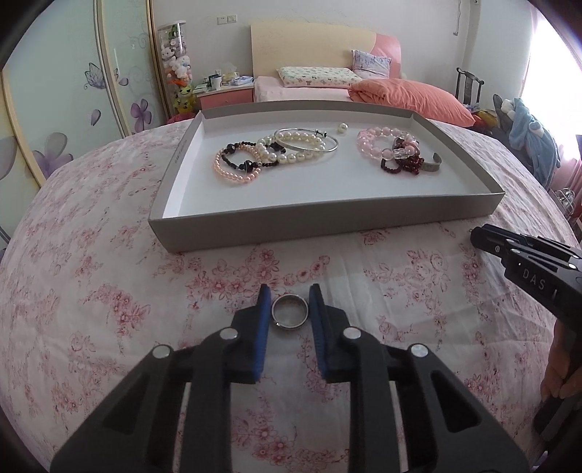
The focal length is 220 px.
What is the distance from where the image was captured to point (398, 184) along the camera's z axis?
7.76 inches

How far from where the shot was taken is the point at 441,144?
239 millimetres

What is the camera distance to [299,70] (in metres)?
1.45

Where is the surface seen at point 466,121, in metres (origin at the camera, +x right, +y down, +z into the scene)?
(1.063, -0.700, 0.896)

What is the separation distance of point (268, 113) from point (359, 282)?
24.3 centimetres

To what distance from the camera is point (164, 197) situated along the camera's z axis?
5.69 inches

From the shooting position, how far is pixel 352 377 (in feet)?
0.21

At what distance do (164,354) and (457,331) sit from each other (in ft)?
0.54

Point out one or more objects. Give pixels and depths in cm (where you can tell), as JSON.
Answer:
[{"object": "nightstand", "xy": [226, 96], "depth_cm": 148.7}, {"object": "metal cuff", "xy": [434, 165], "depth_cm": 21.2}, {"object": "grey tray", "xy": [327, 218], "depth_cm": 14.0}, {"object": "orange pillow", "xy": [407, 96], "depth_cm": 87.1}, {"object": "loose pearl", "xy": [342, 127], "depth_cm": 25.9}, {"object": "silver ring", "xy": [290, 312]}]

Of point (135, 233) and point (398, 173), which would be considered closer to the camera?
point (135, 233)

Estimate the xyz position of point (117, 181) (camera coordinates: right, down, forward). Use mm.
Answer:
(-213, -69, 209)

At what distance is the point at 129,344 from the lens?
101 millimetres

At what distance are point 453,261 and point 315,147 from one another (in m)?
0.18

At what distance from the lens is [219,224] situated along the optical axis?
0.422ft

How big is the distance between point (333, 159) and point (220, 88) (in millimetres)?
1756

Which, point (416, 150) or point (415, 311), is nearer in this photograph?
point (415, 311)

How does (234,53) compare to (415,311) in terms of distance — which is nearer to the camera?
(415,311)

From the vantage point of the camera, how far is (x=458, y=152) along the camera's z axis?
0.21 m
